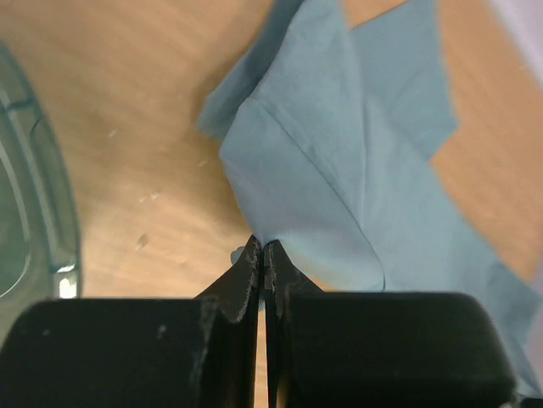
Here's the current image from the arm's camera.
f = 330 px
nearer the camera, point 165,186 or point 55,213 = Point 55,213
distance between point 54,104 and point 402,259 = 0.440 m
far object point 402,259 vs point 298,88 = Point 402,259
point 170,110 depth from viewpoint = 0.298 m
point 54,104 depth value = 0.257 m
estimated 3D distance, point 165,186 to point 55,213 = 0.113 m
